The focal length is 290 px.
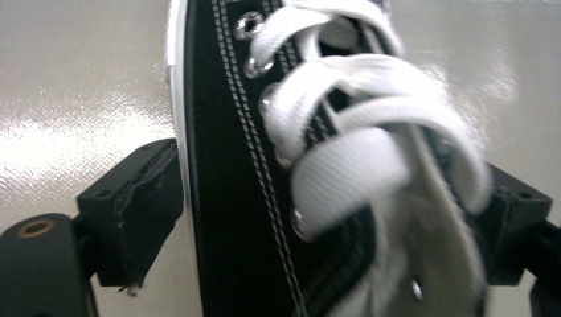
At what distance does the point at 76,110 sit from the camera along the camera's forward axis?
0.483 feet

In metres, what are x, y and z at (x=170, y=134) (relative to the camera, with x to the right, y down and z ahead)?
(-0.059, -0.013, 0.152)

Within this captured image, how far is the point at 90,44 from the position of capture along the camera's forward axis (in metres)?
0.15

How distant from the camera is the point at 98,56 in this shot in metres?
0.15

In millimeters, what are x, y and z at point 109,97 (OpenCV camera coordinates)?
(-90, -32, 150)

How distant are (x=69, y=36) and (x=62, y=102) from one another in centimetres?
3.5

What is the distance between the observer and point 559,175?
7.56 inches

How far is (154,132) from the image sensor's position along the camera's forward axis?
15.2 cm

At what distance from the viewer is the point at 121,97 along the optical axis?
15.0 cm

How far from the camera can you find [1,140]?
14.2cm

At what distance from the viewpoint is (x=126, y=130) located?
0.492 ft

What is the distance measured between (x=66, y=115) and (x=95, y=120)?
14 millimetres

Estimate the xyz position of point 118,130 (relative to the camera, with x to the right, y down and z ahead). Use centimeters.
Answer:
(-8.5, -1.5, 14.9)

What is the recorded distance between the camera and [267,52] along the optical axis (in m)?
0.07
